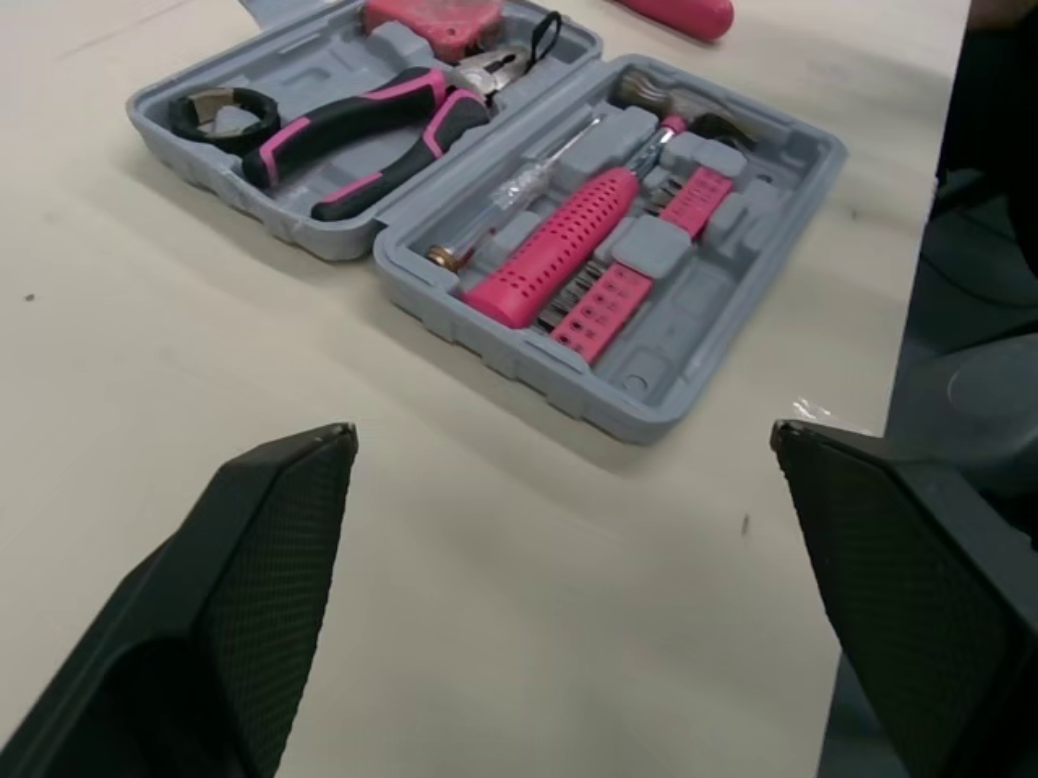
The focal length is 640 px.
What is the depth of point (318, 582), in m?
0.087
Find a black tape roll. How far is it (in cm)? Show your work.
Location: (197, 109)
Endpoints: (169, 121), (279, 121)
Span in the image = 279 - 169 = 110 px
Actual span ≈ 4.3 cm
Depth = focal length × actual span / span in the image = 640 × 4.3 / 110 = 25.0 cm
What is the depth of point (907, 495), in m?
0.067
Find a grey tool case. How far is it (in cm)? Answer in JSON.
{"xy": [315, 57], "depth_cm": 28.9}
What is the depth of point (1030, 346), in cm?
32.7
